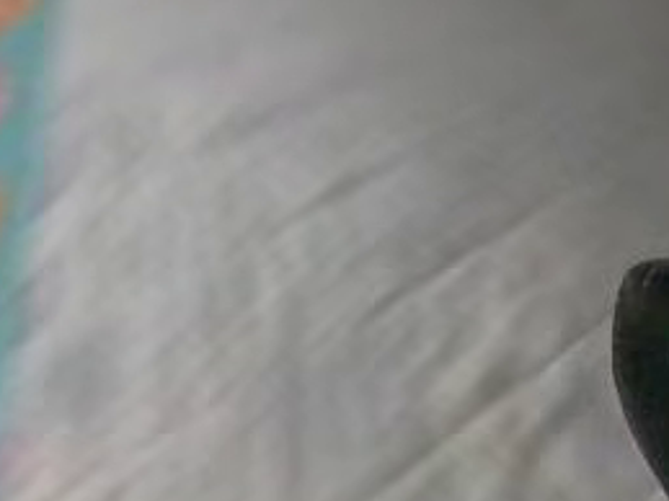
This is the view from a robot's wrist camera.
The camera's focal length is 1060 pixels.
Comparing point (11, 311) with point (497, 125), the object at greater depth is point (497, 125).
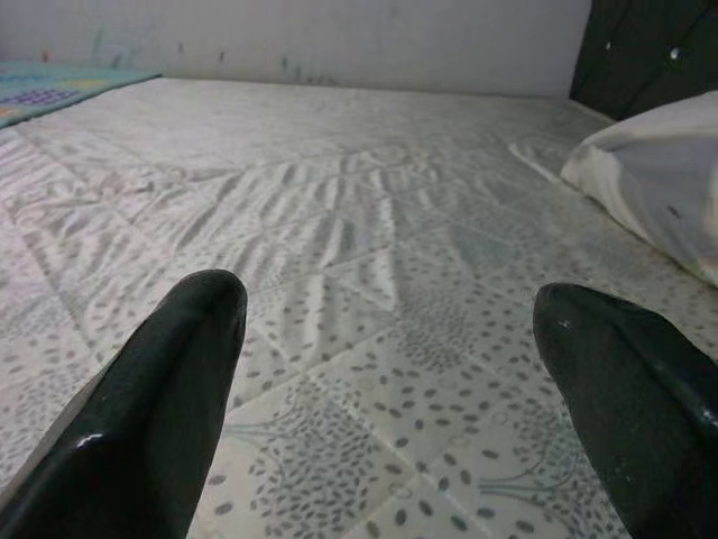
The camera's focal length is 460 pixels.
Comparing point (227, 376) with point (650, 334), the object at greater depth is point (227, 376).
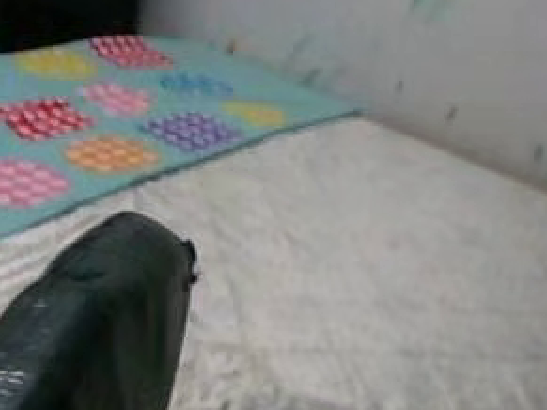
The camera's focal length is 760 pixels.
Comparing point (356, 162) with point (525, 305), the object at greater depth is point (356, 162).
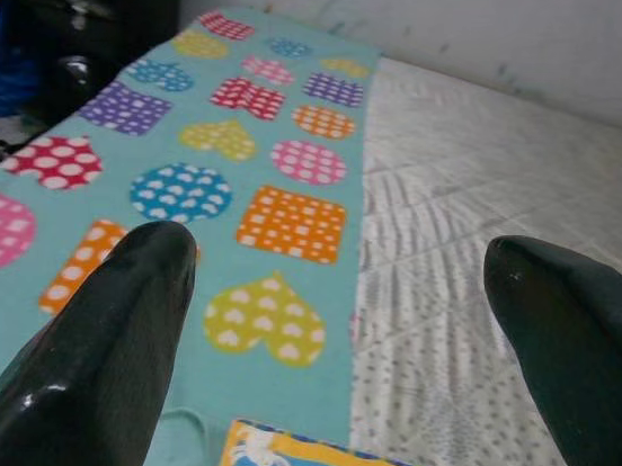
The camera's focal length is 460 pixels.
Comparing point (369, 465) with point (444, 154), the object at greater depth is point (444, 154).
